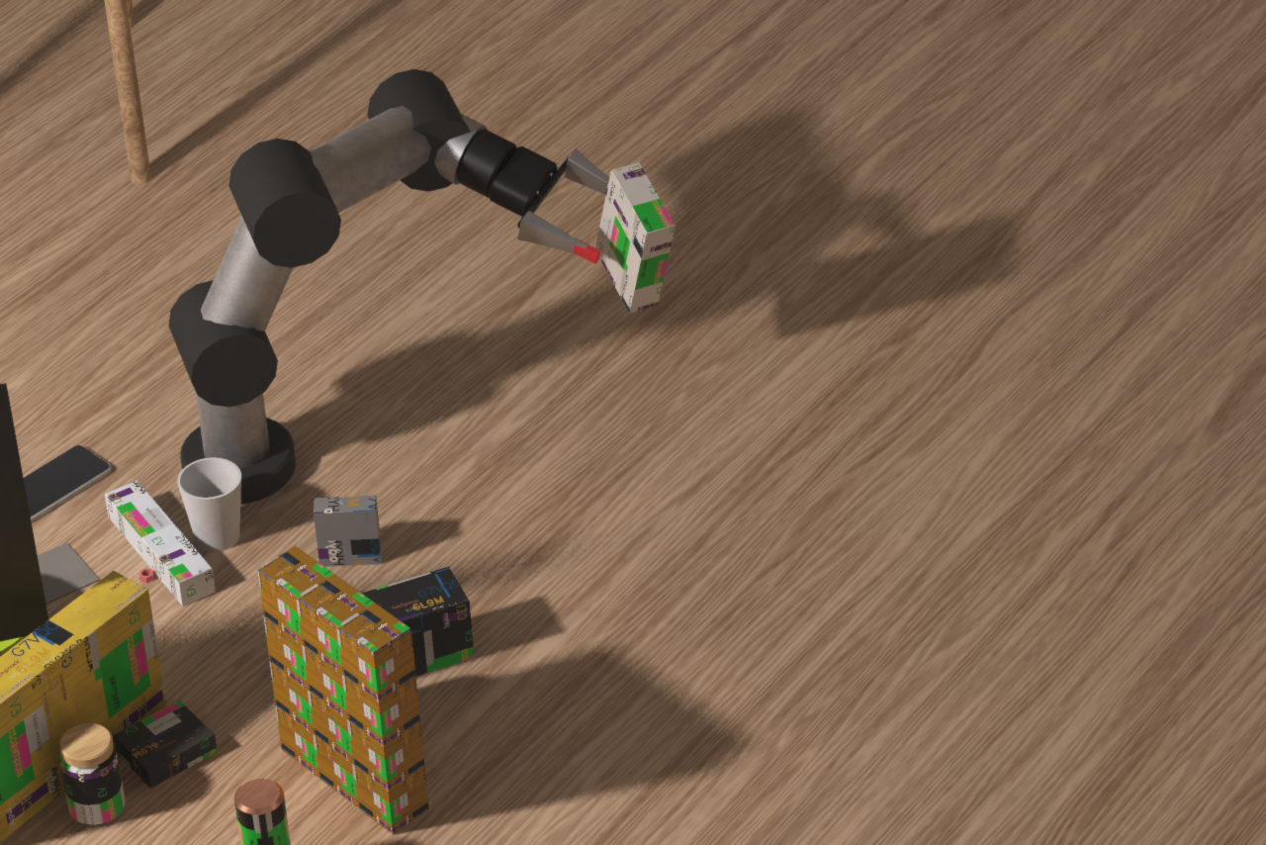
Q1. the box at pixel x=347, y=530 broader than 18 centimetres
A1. No

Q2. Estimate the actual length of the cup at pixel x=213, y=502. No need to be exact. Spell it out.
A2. Eleven centimetres

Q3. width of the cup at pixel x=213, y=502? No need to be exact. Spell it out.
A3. Six centimetres

